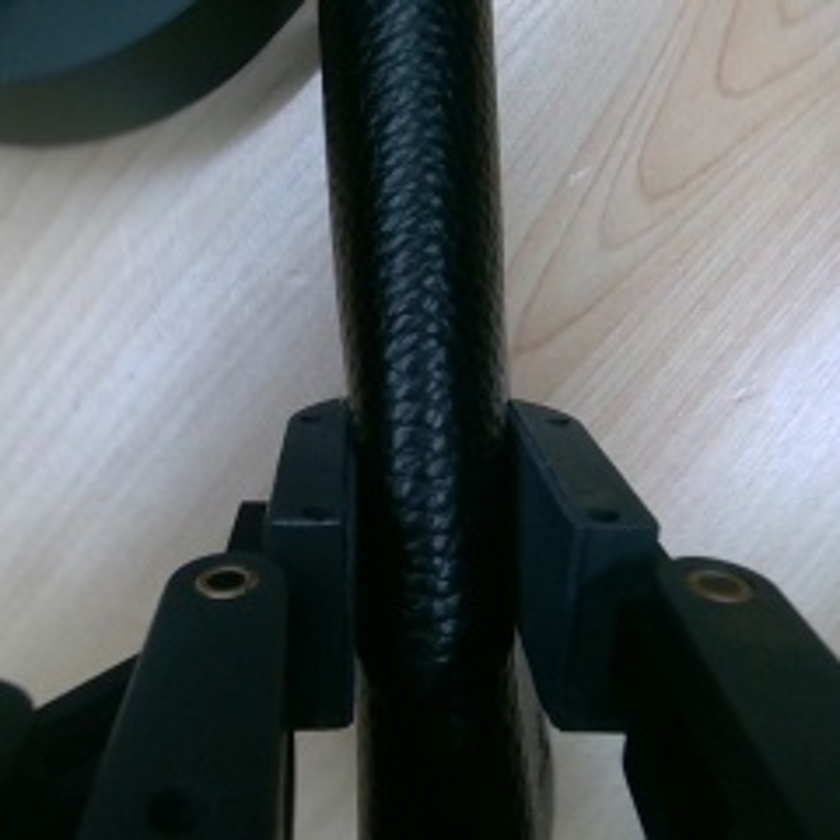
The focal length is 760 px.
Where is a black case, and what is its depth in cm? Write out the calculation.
Pixel: (421, 264)
Edge pixels: (350, 424), (508, 416)
Size in the image = sqrt((508 - 350)**2 + (424 - 416)**2) = 158 px
Real size ~ 2.0 cm
Distance = focal length * real size / size in the image = 760 * 2.0 / 158 = 9.6 cm
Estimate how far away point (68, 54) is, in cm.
19.0
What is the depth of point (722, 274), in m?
0.170
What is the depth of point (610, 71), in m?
0.176
